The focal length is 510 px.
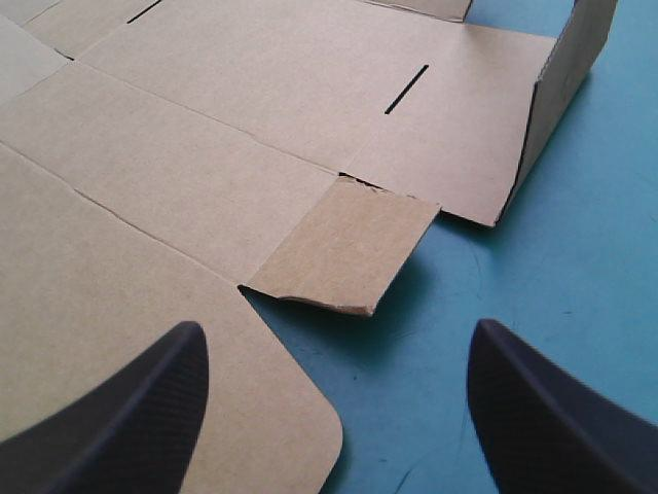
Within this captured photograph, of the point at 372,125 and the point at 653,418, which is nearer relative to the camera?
the point at 653,418

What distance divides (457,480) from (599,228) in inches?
6.19

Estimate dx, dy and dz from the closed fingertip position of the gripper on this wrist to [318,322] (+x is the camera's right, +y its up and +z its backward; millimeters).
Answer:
(-6, -20, -146)

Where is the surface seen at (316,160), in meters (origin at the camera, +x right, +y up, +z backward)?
(-0.008, 0.042, -0.340)

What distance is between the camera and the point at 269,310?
0.276m

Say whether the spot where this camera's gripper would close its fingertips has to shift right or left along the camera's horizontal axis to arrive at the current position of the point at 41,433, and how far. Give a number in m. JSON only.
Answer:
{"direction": "left", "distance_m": 0.043}

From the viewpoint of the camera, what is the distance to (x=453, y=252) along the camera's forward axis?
28.5 cm

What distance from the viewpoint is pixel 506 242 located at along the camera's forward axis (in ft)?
0.936

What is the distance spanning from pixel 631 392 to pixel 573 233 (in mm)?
89

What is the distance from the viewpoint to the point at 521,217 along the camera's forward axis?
294mm

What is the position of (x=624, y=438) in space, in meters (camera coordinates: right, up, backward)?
(0.042, -0.030, -0.072)

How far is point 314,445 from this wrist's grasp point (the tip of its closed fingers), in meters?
0.129

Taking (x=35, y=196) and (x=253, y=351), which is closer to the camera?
(x=253, y=351)

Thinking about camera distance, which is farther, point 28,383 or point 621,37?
point 621,37

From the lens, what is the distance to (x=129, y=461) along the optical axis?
0.080 m

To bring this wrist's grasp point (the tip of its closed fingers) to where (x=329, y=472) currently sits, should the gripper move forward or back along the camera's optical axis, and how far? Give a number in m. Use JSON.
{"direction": "forward", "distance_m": 0.101}

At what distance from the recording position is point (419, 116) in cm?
35.3

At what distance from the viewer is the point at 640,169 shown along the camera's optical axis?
1.002ft

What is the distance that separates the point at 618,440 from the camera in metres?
0.072

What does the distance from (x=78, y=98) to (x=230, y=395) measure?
0.918 ft

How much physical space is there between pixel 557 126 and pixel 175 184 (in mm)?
254

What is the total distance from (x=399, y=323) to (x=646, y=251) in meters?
0.137

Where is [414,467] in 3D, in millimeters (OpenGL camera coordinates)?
(38, -106, -222)

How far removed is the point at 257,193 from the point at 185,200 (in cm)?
4.7

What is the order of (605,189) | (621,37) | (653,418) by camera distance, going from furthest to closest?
(621,37)
(605,189)
(653,418)

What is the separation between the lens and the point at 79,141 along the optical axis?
373 mm

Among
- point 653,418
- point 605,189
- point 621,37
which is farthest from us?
point 621,37
